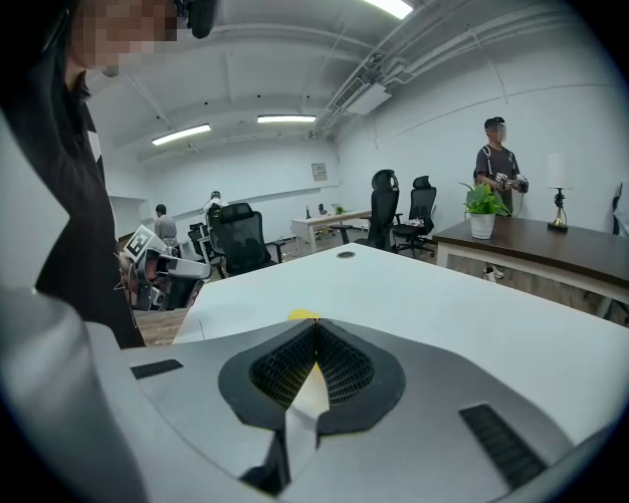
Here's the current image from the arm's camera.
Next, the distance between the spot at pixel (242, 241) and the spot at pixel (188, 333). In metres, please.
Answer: about 1.37 metres
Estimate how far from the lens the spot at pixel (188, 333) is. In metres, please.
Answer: about 0.23 metres
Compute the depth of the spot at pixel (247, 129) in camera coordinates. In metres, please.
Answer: about 3.08 metres
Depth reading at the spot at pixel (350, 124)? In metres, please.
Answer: about 3.31 metres
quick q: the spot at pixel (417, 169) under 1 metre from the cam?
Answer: no
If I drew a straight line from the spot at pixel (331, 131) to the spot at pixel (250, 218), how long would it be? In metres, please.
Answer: about 4.16 metres
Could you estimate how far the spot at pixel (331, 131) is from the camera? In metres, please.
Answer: about 3.81 metres
